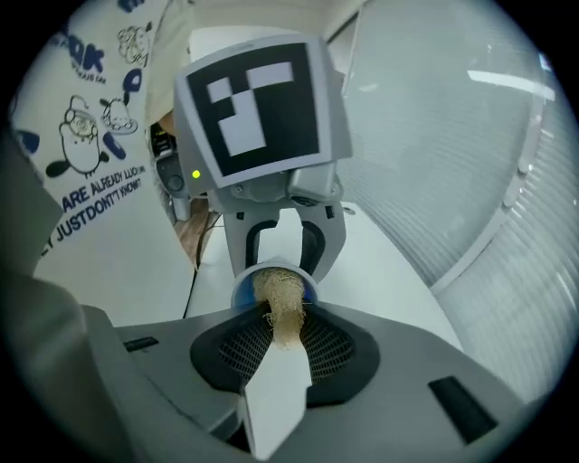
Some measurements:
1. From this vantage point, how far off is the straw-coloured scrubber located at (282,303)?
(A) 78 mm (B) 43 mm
(A) 78 mm
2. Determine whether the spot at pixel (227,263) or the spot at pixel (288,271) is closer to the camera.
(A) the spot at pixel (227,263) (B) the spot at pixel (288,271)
(B) the spot at pixel (288,271)
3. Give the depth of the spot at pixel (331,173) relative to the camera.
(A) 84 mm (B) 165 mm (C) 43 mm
(A) 84 mm
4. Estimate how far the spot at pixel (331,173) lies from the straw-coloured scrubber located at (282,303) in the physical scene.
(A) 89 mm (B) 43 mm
(A) 89 mm
